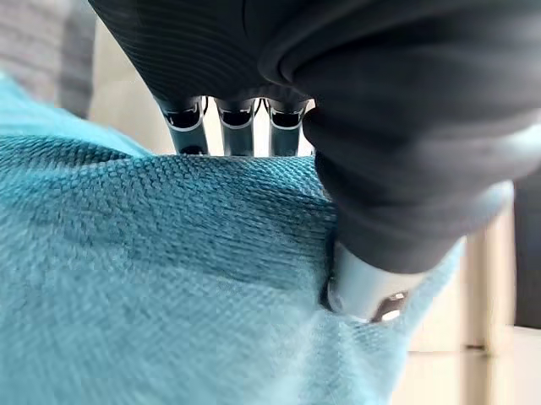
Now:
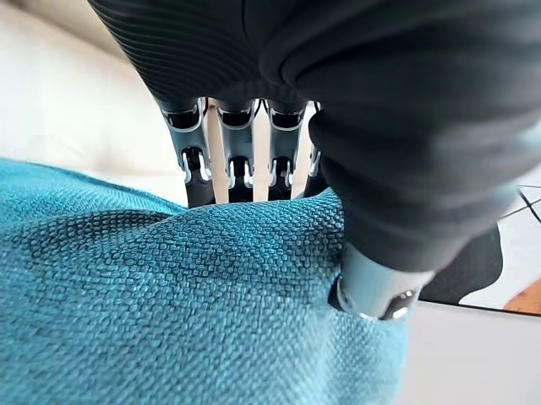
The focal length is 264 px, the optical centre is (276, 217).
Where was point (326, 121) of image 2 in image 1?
on the gripper
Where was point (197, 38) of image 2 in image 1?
on the gripper
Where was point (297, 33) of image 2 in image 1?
on the gripper
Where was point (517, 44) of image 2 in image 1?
on the gripper
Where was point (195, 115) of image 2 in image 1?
on the gripper
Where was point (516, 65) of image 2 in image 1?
on the gripper
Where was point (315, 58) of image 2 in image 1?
on the gripper
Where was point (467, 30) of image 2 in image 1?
on the gripper
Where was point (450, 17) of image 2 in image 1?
on the gripper
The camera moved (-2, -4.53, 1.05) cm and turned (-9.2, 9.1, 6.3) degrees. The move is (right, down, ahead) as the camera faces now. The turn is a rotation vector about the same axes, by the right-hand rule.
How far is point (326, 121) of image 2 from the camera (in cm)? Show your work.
Same point in image 1: it moves with the camera, so can't triangulate
Estimated depth ≈ 5.9 cm
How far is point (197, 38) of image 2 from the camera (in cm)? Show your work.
Same point in image 1: it moves with the camera, so can't triangulate
Estimated depth ≈ 6.6 cm
